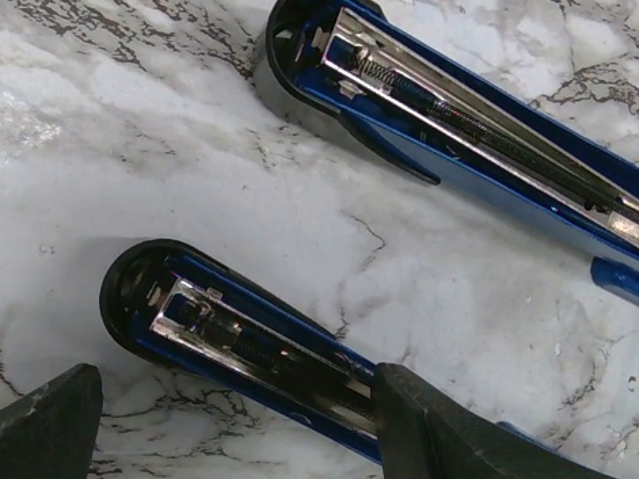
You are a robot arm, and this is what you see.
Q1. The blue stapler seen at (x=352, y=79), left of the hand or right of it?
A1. right

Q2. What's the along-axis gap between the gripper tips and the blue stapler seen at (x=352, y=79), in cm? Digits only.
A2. 4.1

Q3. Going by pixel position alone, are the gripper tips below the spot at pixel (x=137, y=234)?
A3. yes

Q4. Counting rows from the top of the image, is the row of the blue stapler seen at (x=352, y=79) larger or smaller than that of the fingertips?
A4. smaller

